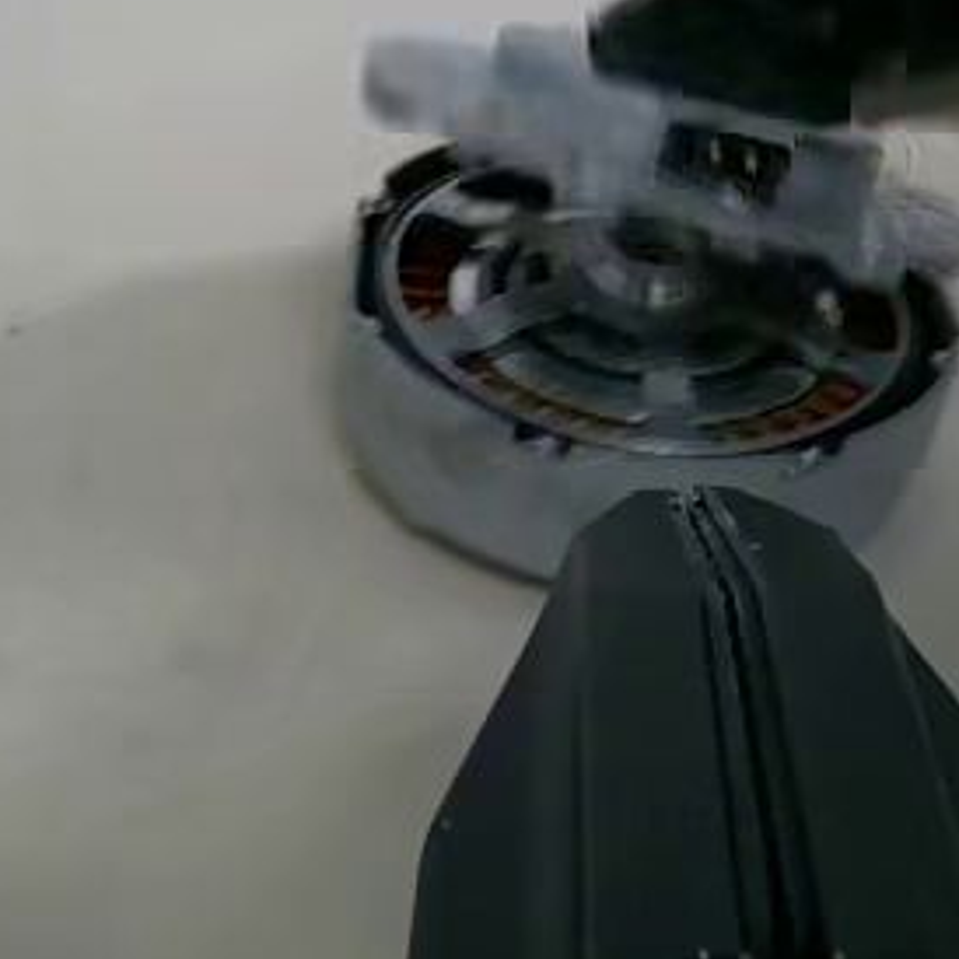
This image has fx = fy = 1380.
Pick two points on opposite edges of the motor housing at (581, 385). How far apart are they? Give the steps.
True size ≈ 8.2 cm
Opposite edges: (344, 324), (914, 471)
Size in the image = √((914 − 344)² + (471 − 324)²) = 589 px
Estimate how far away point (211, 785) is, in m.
0.152
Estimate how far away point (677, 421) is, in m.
0.177
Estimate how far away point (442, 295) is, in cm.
19.1
